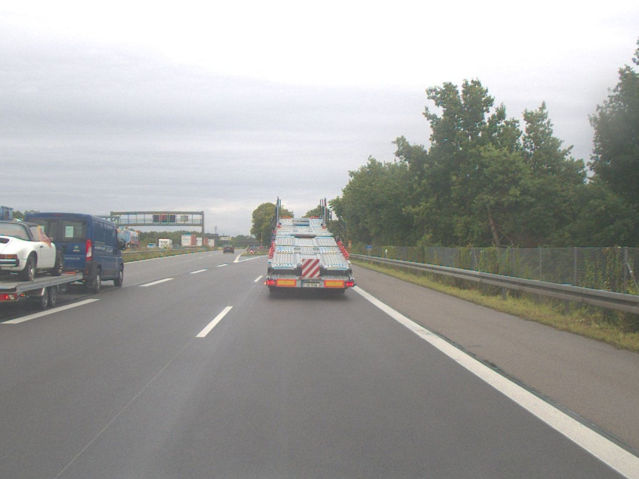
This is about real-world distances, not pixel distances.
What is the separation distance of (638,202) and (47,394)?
1181 inches

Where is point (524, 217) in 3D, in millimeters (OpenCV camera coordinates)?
(11571, -1202, 40509)

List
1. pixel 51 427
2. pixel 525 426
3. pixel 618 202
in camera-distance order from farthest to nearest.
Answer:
1. pixel 618 202
2. pixel 525 426
3. pixel 51 427

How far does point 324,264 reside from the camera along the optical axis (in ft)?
66.2

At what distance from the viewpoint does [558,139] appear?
41.2 meters

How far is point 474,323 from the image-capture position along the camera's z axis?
1433 centimetres

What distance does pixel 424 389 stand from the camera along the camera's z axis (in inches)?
299

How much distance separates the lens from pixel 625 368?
921 centimetres

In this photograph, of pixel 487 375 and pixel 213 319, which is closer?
pixel 487 375

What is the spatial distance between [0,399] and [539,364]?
6577 millimetres

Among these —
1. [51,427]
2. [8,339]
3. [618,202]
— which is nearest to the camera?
[51,427]

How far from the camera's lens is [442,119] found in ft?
141

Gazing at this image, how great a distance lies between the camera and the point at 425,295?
2201cm

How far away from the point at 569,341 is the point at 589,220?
22.7 meters

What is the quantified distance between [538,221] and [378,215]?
126 ft

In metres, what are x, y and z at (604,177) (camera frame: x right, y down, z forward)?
(13.73, -2.85, 34.68)

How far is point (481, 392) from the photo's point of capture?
744 cm

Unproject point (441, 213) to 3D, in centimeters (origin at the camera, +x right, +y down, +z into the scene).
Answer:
(791, -162, 4617)

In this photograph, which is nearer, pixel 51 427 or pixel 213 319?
pixel 51 427

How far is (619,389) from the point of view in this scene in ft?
25.6

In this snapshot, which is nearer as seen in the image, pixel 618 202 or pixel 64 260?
pixel 64 260

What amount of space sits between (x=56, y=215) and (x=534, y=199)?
2940 centimetres

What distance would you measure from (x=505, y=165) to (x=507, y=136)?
395cm
